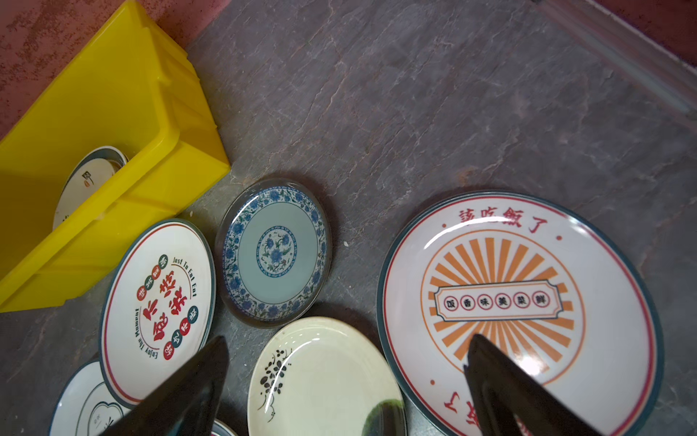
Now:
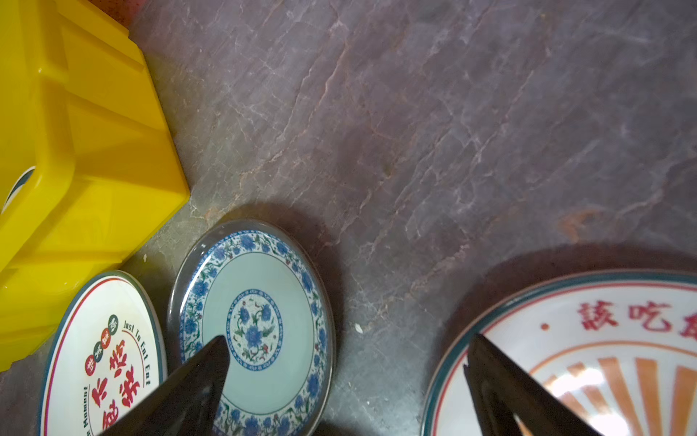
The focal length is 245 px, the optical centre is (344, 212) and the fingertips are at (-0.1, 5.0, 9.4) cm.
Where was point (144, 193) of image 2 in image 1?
[206, 161]
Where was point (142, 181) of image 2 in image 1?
[207, 152]
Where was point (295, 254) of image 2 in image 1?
[308, 199]
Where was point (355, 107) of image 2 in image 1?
[349, 113]
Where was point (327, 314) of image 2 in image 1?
[327, 233]
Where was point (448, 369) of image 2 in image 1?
[393, 252]
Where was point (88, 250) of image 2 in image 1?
[158, 201]
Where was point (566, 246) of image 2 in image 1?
[459, 188]
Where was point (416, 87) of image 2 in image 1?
[386, 102]
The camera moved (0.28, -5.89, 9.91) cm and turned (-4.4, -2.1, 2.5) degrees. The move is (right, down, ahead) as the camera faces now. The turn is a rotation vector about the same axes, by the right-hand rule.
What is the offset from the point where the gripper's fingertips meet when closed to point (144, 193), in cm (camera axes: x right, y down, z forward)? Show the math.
In image 1: (206, 161)
Lens distortion: small
Without the rotation = (206, 161) rotated by (4.4, 2.1, -2.5) degrees = (213, 148)
Disparity in x = 213 - 144 = 69 px
Pixels from centre = 213 - 344 = -131 px
Depth = (focal length * move right - pixels from centre * move ahead) / disparity = (245 * 0.28 - (-131) * 9.91) / 69 = (68.6 - (-1298.21)) / 69 = 1366.81 / 69 = 19.8 cm
Right of the camera ~ -16.2 cm
Down from the camera ~ -1.4 cm
Offset = (right, down, depth) - fingertips = (-16.2, -1.4, 19.8) - (-0.1, 5.0, 9.4) = (-16.1, -6.4, 10.4) cm
If I closed now, would that point be between the fingertips? no
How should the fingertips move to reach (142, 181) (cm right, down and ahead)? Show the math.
In image 1: (207, 152)
Lens distortion: small
Without the rotation = (207, 152) rotated by (4.4, 2.1, -2.5) degrees = (213, 139)
Disparity in x = 213 - 142 = 71 px
Pixels from centre = 213 - 344 = -131 px
Depth = (focal length * move right - pixels from centre * move ahead) / disparity = (245 * 0.28 - (-131) * 9.91) / 71 = (68.6 - (-1298.21)) / 71 = 1366.81 / 71 = 19.3 cm
Right of the camera ~ -16.0 cm
Down from the camera ~ -2.3 cm
Offset = (right, down, depth) - fingertips = (-16.0, -2.3, 19.3) - (-0.1, 5.0, 9.4) = (-15.9, -7.3, 9.9) cm
If I closed now, would that point be between the fingertips? no
